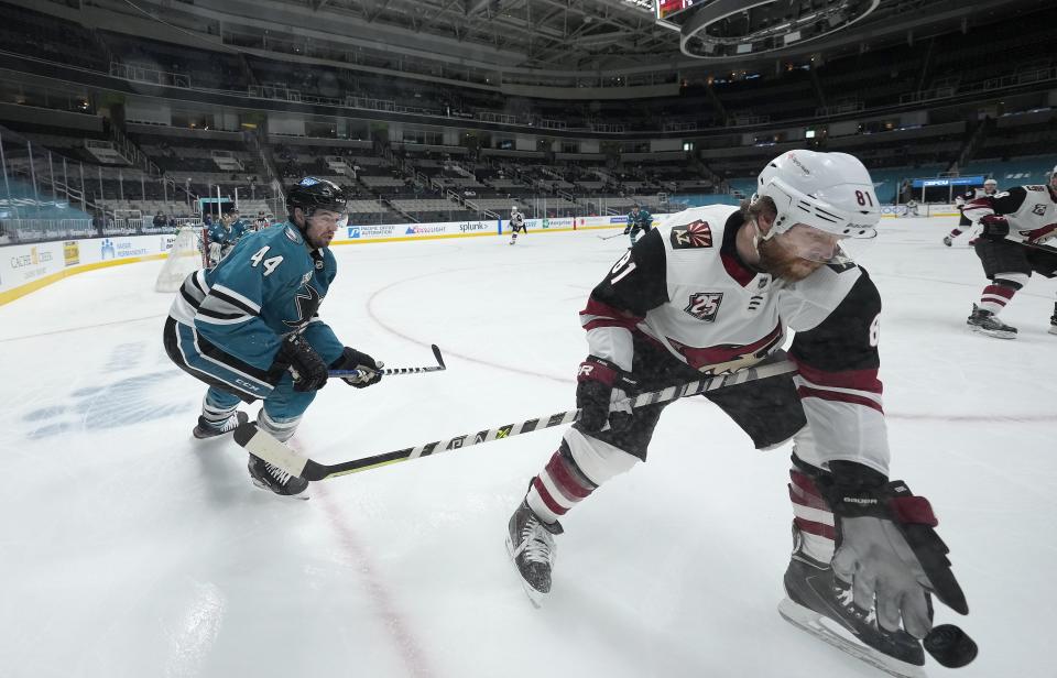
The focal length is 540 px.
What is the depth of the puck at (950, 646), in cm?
112.8
